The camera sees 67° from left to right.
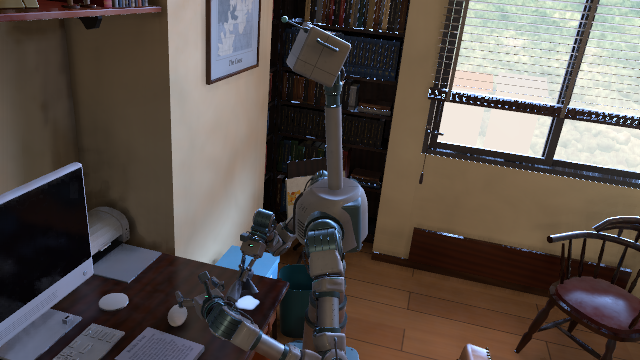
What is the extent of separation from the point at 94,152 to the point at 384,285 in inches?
78.74

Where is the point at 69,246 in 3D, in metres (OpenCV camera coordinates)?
(-0.799, 0.212, 1.532)

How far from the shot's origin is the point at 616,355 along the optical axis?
107.91 inches

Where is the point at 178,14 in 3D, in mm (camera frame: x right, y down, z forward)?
(-500, -584, 1696)

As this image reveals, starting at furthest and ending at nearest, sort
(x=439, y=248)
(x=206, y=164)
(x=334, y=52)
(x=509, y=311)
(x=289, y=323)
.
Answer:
(x=439, y=248) > (x=509, y=311) > (x=289, y=323) > (x=206, y=164) > (x=334, y=52)

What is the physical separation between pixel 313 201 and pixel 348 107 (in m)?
1.889

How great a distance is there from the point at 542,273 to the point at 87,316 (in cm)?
273.1

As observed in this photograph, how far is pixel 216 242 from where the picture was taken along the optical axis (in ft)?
7.875

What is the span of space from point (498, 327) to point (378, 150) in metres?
1.374

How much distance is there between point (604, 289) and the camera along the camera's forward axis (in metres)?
2.495

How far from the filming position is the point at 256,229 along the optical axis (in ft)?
5.563

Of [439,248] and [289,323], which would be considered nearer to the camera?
[289,323]

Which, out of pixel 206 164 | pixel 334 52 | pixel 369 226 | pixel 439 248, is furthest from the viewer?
pixel 369 226

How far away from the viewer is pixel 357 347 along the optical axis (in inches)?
102.84

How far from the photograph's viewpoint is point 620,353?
2760mm

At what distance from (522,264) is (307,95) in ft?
6.068

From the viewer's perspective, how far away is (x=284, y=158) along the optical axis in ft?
11.879

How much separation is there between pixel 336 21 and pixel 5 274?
8.138 ft

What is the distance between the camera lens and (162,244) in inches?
78.45

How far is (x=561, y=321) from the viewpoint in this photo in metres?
2.723

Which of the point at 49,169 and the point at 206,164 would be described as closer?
the point at 49,169

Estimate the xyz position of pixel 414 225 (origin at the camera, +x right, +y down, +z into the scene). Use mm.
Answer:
(647, 312, 3290)

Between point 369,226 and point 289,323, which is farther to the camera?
point 369,226
